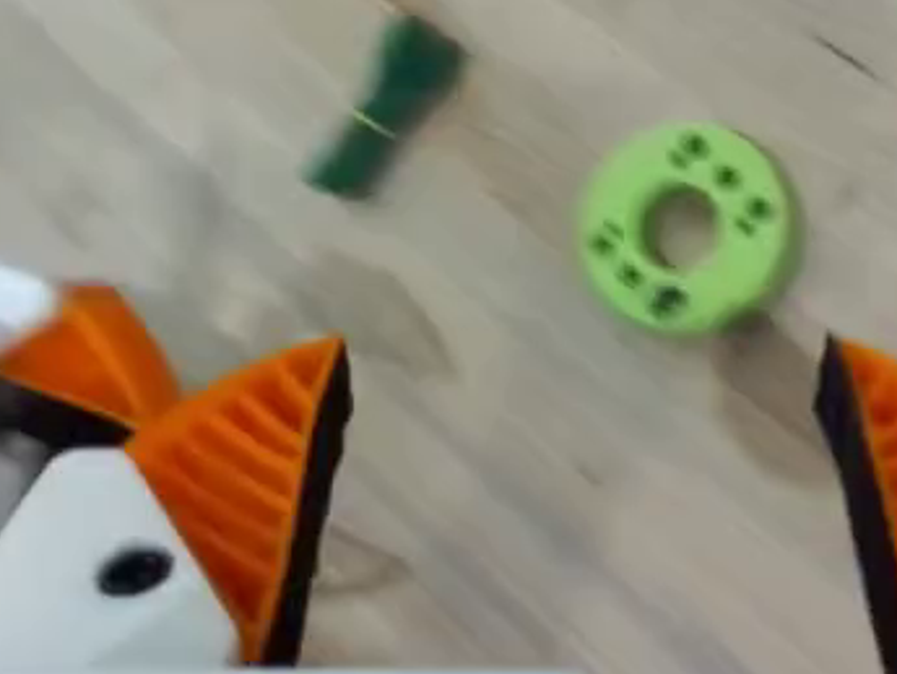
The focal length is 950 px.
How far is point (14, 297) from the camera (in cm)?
32.1
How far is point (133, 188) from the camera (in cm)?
54.5
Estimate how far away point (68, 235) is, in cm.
56.8
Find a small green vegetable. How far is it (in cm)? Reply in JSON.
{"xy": [383, 102], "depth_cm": 44.7}
